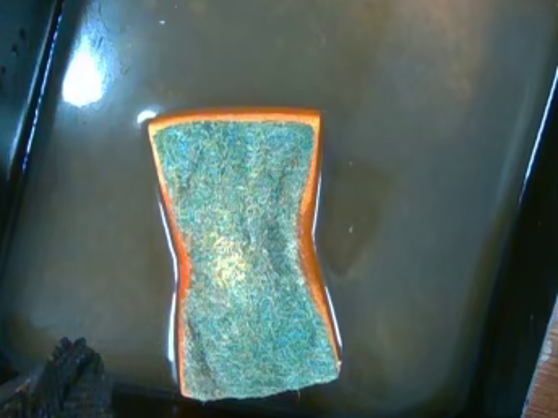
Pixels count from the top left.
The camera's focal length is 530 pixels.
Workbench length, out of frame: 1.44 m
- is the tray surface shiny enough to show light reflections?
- Yes, it shows bright glare.
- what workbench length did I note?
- 1.44 m
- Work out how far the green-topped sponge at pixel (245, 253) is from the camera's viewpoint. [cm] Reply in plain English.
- Depth: 17.5 cm.
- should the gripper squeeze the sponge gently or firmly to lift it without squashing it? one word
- Gently
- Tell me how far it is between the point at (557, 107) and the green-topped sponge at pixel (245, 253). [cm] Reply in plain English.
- Best guess: 13.0 cm.
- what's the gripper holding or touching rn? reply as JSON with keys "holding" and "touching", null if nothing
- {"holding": null, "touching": null}
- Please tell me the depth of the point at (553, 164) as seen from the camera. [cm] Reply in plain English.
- Around 18.4 cm.
